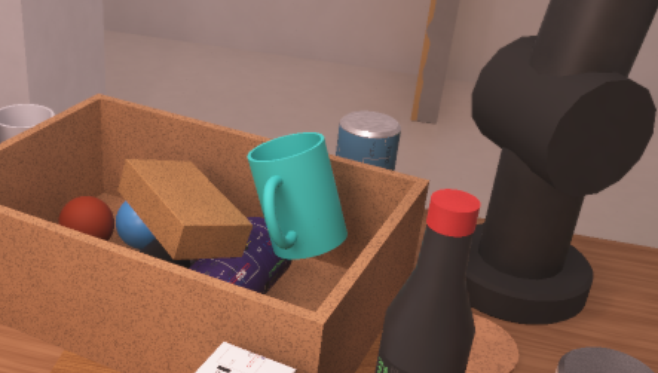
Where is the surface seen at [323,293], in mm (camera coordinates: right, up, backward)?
(-6, -106, -811)

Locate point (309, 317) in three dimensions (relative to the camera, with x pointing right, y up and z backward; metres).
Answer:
(-0.014, -0.092, -0.579)

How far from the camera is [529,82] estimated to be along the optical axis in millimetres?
749

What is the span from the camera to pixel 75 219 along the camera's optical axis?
798mm

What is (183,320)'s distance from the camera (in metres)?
0.62

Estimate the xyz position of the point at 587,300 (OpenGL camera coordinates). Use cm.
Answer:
(25.9, -11.7, -85.8)

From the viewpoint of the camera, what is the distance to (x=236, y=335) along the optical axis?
60.9cm

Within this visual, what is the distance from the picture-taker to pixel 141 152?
89.8 cm

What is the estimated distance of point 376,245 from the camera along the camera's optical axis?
675 millimetres

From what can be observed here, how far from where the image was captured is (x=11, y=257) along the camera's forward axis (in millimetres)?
675

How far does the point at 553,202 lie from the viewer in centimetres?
77.8

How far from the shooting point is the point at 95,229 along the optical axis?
0.80m
